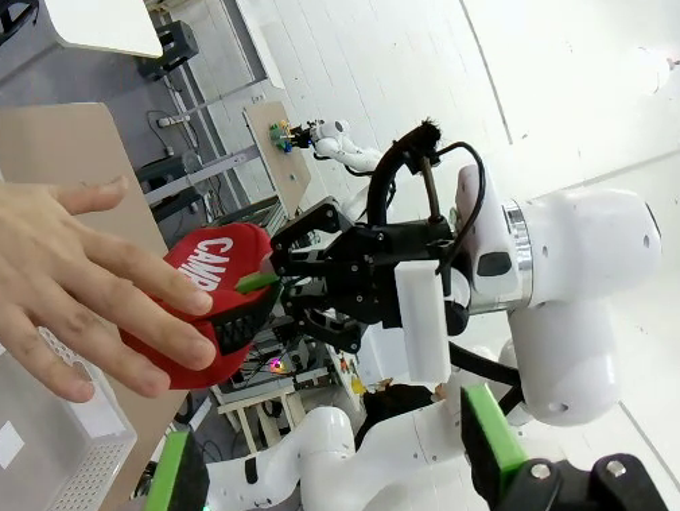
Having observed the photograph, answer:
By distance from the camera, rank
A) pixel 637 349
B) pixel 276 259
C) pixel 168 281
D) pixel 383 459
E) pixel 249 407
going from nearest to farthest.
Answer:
pixel 168 281 < pixel 276 259 < pixel 383 459 < pixel 249 407 < pixel 637 349

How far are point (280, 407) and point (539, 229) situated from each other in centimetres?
286.9

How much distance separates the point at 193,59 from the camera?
3.824 meters

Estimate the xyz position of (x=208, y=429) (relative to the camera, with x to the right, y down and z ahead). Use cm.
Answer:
(-74.3, 98.1, 258.2)

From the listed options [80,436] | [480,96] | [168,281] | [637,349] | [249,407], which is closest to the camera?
[168,281]

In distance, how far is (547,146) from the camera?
3801 millimetres

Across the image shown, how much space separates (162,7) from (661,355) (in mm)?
4839

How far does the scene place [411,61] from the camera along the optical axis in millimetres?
3703

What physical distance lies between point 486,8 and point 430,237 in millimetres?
3861

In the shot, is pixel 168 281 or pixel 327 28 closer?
pixel 168 281

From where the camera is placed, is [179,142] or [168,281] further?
[179,142]

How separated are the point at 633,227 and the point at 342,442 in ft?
2.260

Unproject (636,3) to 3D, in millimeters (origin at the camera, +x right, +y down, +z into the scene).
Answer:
(2549, -2172, 3251)

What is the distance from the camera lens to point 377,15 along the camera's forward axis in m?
3.597

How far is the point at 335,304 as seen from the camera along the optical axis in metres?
0.380

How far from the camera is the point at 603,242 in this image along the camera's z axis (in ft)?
1.080

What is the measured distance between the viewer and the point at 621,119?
11.904 feet

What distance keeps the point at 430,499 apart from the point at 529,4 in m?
3.767

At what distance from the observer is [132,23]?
1.164 m

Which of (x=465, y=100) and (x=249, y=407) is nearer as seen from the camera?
(x=249, y=407)

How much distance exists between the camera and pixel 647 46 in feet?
11.051

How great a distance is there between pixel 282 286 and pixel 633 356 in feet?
12.357

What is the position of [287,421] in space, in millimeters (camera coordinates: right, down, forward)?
(-331, 1060, 3004)
